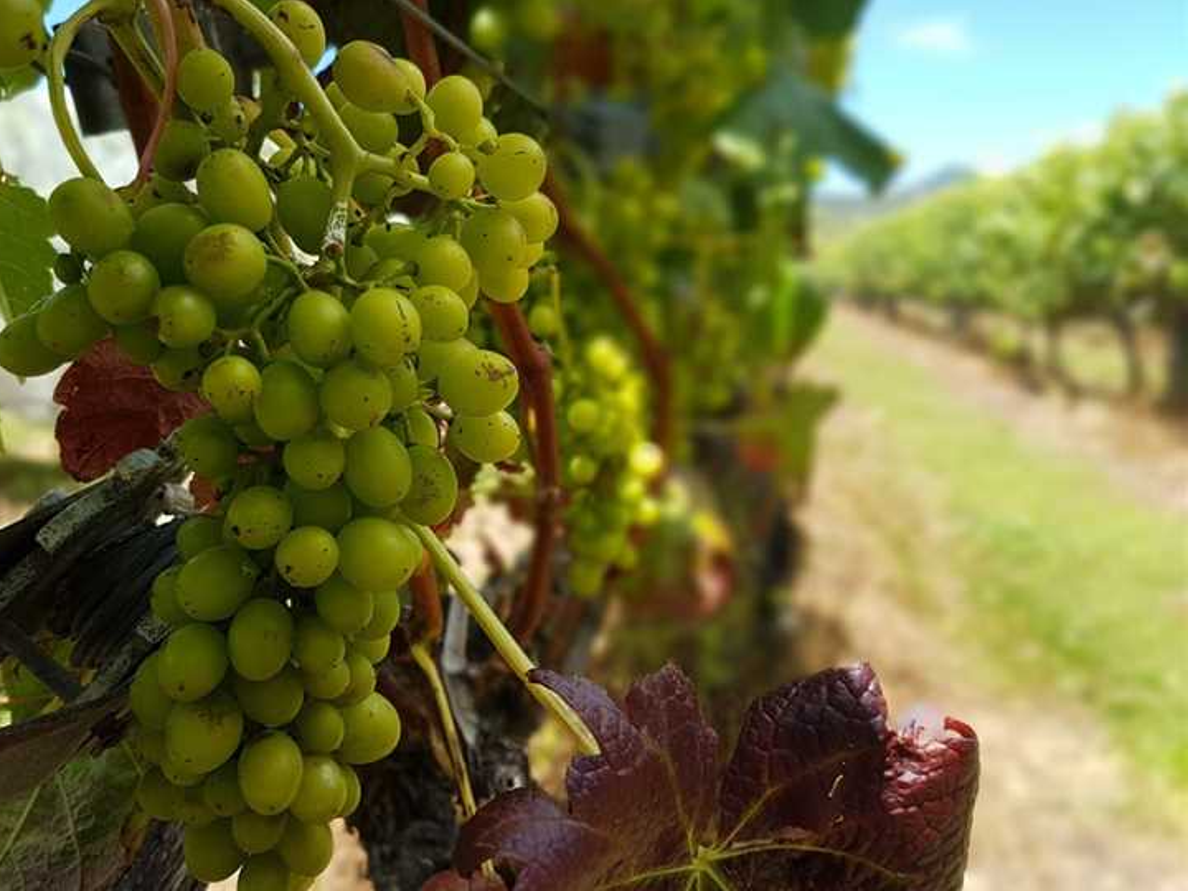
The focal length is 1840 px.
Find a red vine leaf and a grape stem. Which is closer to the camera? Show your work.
Red vine leaf: at (113, 411), depth ≈ 43.6 cm
Grape stem: at (502, 637), depth ≈ 38.9 cm
Depths: 38.9 < 43.6
Closer: grape stem
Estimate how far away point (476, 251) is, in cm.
35.6
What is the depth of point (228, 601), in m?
0.34
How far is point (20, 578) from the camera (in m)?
0.39
